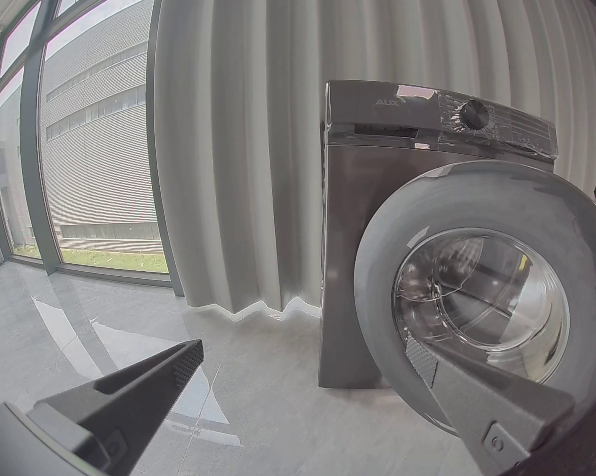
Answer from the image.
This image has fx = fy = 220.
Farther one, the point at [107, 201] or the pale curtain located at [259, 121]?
The point at [107, 201] is deeper.
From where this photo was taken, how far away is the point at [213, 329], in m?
Depth: 0.907 meters.
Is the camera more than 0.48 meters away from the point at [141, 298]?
Yep.
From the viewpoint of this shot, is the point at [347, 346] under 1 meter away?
Yep.
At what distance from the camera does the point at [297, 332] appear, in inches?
Depth: 35.2 inches.
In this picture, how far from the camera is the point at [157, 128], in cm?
About 71.9 centimeters.
